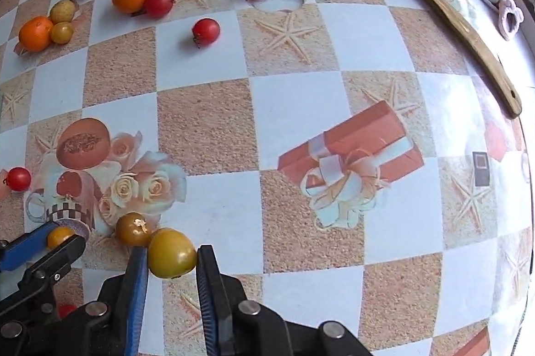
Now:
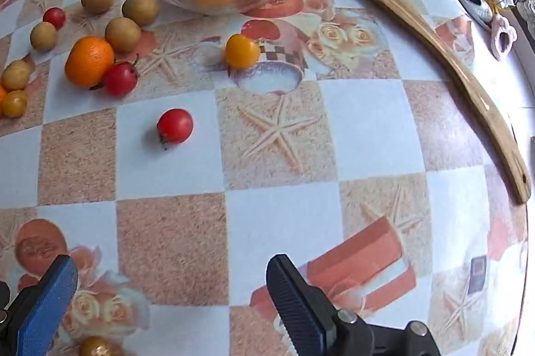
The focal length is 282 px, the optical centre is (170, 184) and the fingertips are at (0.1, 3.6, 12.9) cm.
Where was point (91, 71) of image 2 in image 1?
out of view
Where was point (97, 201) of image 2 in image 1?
[140, 94]
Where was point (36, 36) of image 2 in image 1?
out of view
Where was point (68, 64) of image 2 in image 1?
out of view
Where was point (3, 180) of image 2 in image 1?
[48, 95]
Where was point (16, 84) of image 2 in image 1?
[64, 17]
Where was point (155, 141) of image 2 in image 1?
[190, 44]
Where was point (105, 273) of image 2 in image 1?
[145, 154]
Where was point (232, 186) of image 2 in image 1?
[254, 73]
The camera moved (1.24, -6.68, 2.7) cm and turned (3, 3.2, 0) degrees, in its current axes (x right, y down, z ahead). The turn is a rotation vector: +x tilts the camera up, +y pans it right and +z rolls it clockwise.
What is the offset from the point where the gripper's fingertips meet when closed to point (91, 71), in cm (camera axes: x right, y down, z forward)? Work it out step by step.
In image 1: out of view, so can't triangulate
Estimated depth ≈ 16.6 cm
Right of the camera ≈ -5.1 cm
Down from the camera ≈ -7.3 cm
From the fingertips = (right, down, depth) − fingertips = (-5.1, -7.3, 16.6) − (0.1, 3.6, 12.9) = (-5.2, -10.9, 3.7) cm
If I closed now, would that point be between the fingertips? no
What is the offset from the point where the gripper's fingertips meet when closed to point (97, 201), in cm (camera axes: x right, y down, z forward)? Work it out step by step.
In image 1: (140, 94)
Lens distortion: small
With the camera's turn undone = (140, 94) rotated by (-3, -3.2, 0) degrees = (125, 109)
Shift in y = 109 − 201 = -92 px
Pixels from centre = 109 − 184 = -75 px
Depth = (focal length × move down − pixels from centre × move ahead) / shift = (282 × (-6.68) − (-75) × 2.7) / (-92) = (-1883.76 − (-202.5)) / (-92) = -1681.26 / (-92) = 18.3 cm
Right of the camera = (x − centre x) × depth / focal length = (97 − 170) × 18.3 / 282 = -4.7 cm
Down from the camera = (y − centre y) × depth / focal length = (201 − 184) × 18.3 / 282 = 1.1 cm
From the fingertips = (right, down, depth) − fingertips = (-4.7, 1.1, 18.3) − (0.1, 3.6, 12.9) = (-4.8, -2.5, 5.4) cm
If I closed now, would that point be between the fingertips? no
